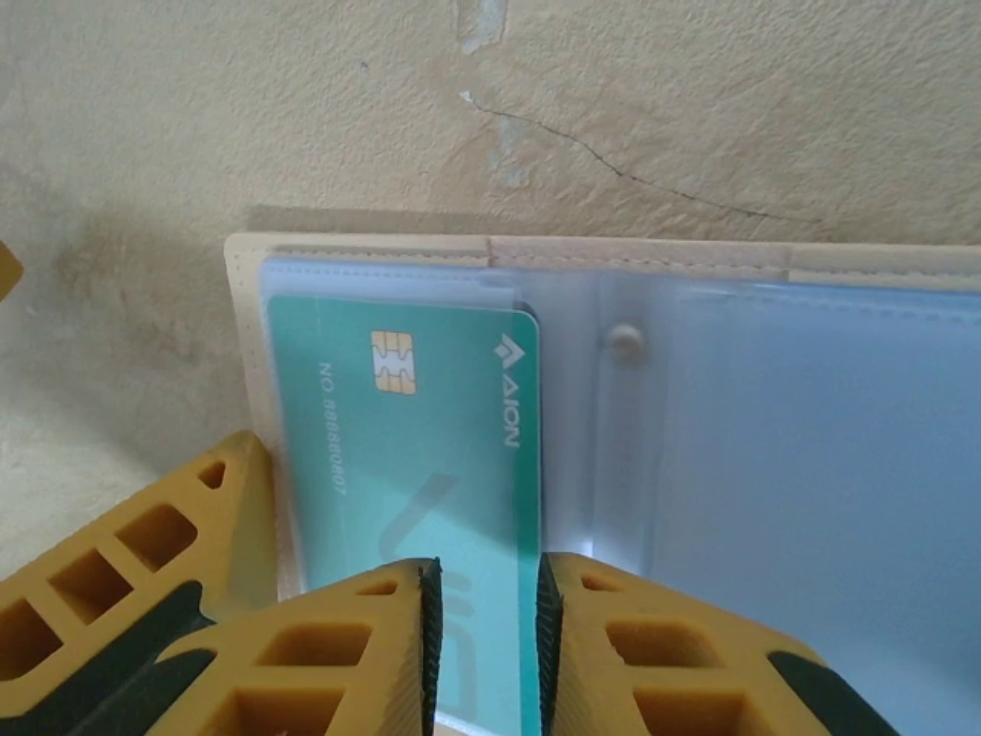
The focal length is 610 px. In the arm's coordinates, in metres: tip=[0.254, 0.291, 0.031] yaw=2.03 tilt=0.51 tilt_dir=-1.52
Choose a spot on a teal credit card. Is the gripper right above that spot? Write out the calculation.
Teal credit card: at (437, 462)
Where the gripper would land: (530, 536)
Offset right in the picture ≈ -0.017 m
Offset up in the picture ≈ 0.011 m
Picture right, in the arm's axes = (cos(yaw), sin(yaw)) = (cos(2.03), sin(2.03)) = (-0.443, 0.896)
Picture up, in the arm's axes = (-sin(yaw), cos(yaw)) = (-0.896, -0.443)
Move = offset right × picture right + offset up × picture up = -0.017 × (-0.443, 0.896) + 0.011 × (-0.896, -0.443) = (-0.002, -0.020) m
Goal = tip + move = (0.254, 0.291) + (-0.002, -0.020) = (0.252, 0.271) m
Length of the move = √((-0.002)² + (-0.020)²) = 0.02010 m
Lined up (within 0.02 m)? 0.02010 ≥ 0.02, so no
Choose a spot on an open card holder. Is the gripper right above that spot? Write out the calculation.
Open card holder: at (370, 247)
Where the gripper would land: (530, 536)
Offset right in the picture ≈ -0.034 m
Offset up in the picture ≈ 0.048 m
Picture right, in the arm's axes = (cos(yaw), sin(yaw)) = (cos(2.03), sin(2.03)) = (-0.443, 0.896)
Picture up, in the arm's axes = (-sin(yaw), cos(yaw)) = (-0.896, -0.443)
Move = offset right × picture right + offset up × picture up = -0.034 × (-0.443, 0.896) + 0.048 × (-0.896, -0.443) = (-0.028, -0.052) m
Goal = tip + move = (0.254, 0.291) + (-0.028, -0.052) = (0.226, 0.239) m
Length of the move = √((-0.028)² + (-0.052)²) = 0.059 m
Lined up (within 0.02 m)? 0.059 ≥ 0.02, so no
